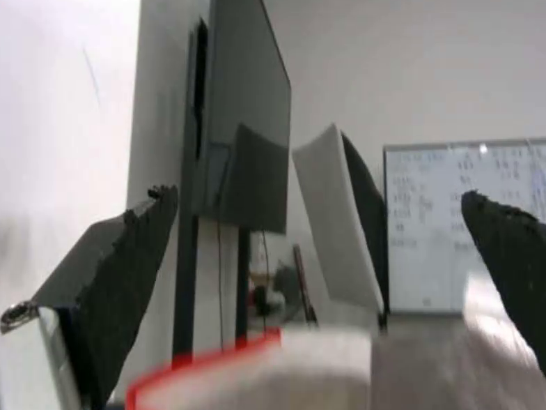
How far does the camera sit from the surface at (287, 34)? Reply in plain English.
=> Relative to the camera, the surface at (287, 34) sits at a depth of 2.90 m.
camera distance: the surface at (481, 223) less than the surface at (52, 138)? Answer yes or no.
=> yes
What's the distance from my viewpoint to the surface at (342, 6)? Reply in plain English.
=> Measured from the camera, the surface at (342, 6) is 2.76 m away.
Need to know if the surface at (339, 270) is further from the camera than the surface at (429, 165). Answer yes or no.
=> no
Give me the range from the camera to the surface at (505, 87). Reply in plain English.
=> Relative to the camera, the surface at (505, 87) sits at a depth of 2.37 m.
